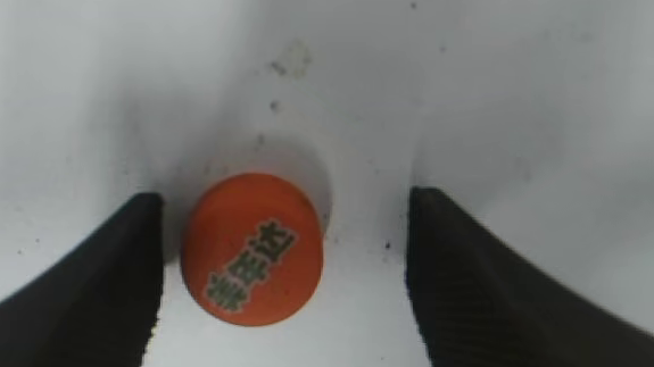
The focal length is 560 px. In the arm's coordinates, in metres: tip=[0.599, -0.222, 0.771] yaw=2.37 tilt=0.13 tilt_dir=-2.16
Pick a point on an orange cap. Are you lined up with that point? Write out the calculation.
Orange cap: pixel (253, 248)
Going straight down, the gripper lands at: (287, 234)
Error right in the picture ≈ -0.006 m
Error up in the picture ≈ 0.007 m, ignoring height (the point only appears below the landing spot because of the viewpoint)
Picture right, in the arm's axes = (cos(yaw), sin(yaw)) = (cos(2.37), sin(2.37)) = (-0.717, 0.697)
Picture up, in the arm's axes = (-sin(yaw), cos(yaw)) = (-0.697, -0.717)
Move = error right × picture right + error up × picture up = -0.006 × (-0.717, 0.697) + 0.007 × (-0.697, -0.717) = (-0.001, -0.009) m
Target = tip + move = (0.599, -0.222) + (-0.001, -0.009) = (0.598, -0.231) m
Length of the move = √((-0.001)² + (-0.009)²) = 0.009 m
Lined up (within 0.02 m)? 0.009 < 0.02, so yes
